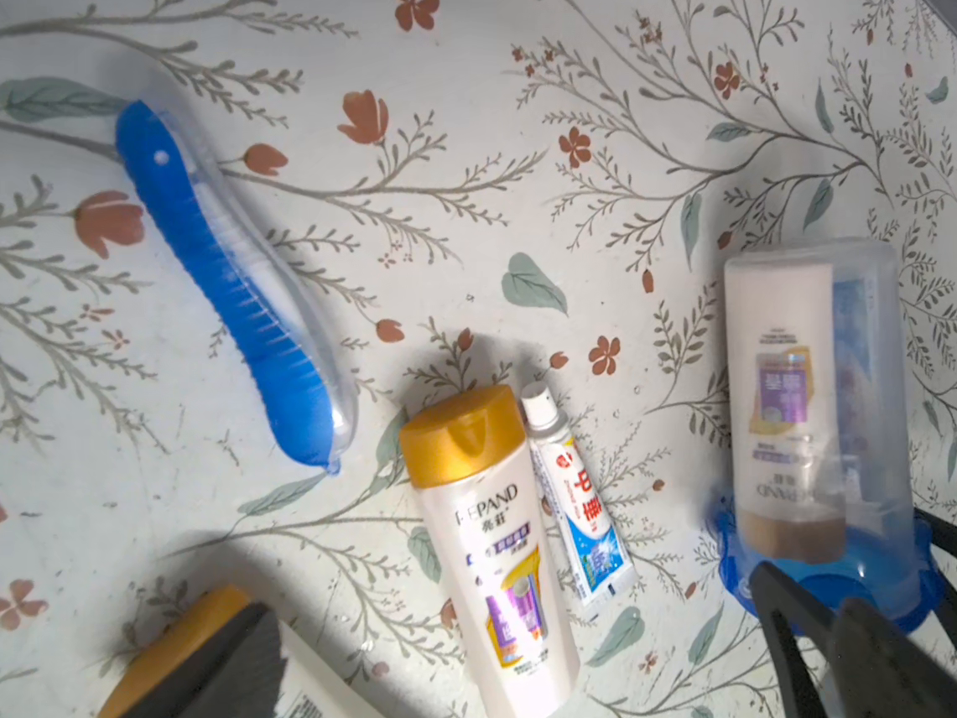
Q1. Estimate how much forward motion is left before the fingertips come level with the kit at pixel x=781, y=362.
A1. 12.7cm

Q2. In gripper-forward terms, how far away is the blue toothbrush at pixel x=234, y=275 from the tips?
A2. 7.8cm

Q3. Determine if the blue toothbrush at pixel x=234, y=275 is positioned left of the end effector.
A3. Yes

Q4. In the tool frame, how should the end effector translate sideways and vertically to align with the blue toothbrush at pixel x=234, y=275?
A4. Left by 8.5cm / up by 2.6cm

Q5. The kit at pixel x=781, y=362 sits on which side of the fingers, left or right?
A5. Right

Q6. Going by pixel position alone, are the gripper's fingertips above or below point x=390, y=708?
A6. Above

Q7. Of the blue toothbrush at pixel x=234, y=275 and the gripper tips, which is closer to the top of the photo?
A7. The blue toothbrush at pixel x=234, y=275

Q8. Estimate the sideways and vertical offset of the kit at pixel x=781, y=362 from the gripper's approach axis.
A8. Right by 9.3cm / down by 3.0cm

